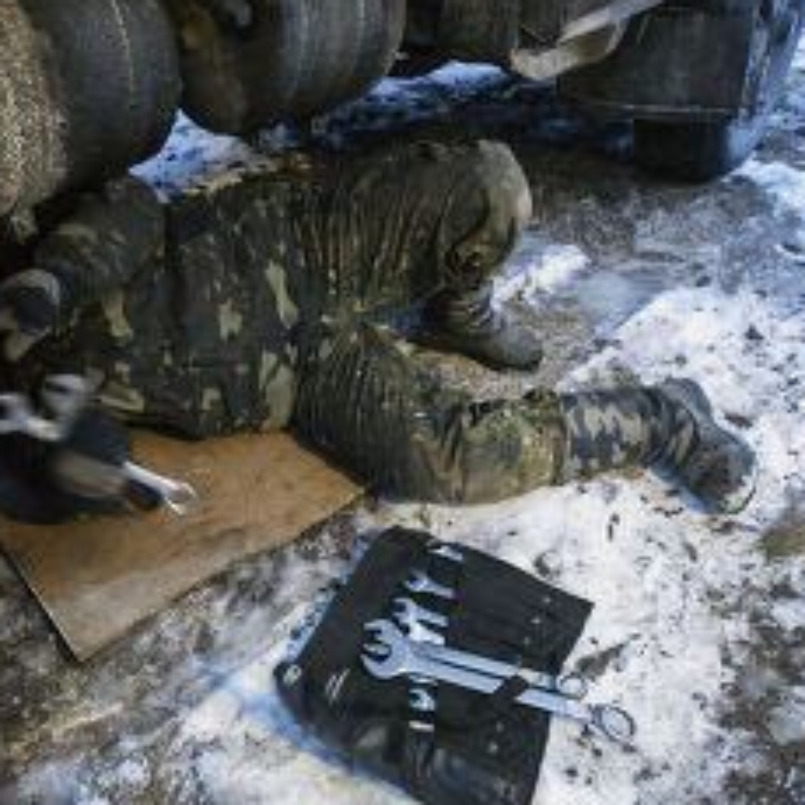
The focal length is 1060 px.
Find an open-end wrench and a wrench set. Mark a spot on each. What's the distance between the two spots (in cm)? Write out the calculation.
Open-end wrench: at (418, 663), depth ≈ 129.0 cm
Wrench set: at (446, 677), depth ≈ 128.0 cm
Gap in the image plane ≈ 3.5 cm
Depth gap = 129.0 - 128.0 = 1.0 cm
Straight-line distance = √(gap in the image plane² + depth gap²) = √(3.5² + 1.0²) = 3.6 cm
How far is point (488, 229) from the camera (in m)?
1.681
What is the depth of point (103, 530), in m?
1.526
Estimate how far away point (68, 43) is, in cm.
118.0
